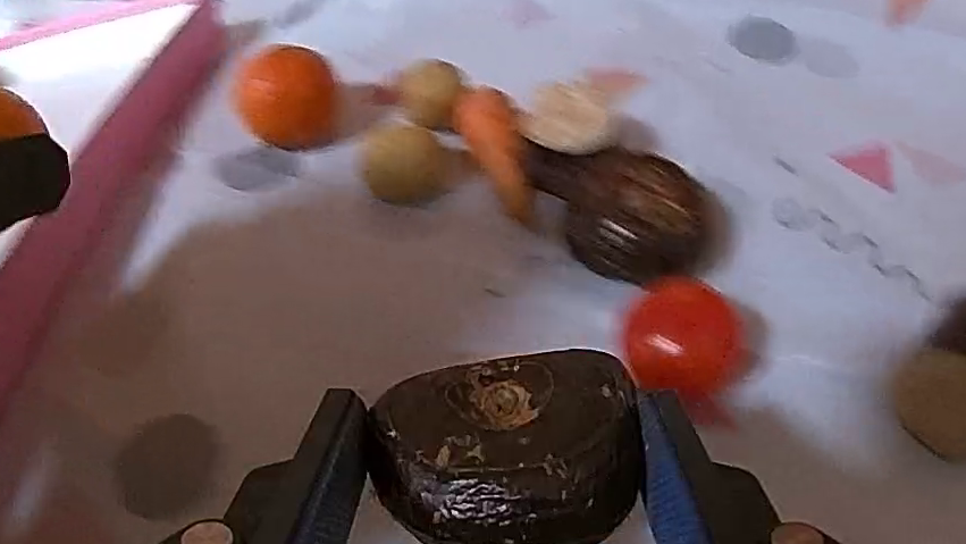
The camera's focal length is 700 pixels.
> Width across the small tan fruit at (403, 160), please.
approximately 1.1 in
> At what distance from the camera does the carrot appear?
approximately 9.1 in
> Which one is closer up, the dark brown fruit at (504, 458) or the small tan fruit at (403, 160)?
the dark brown fruit
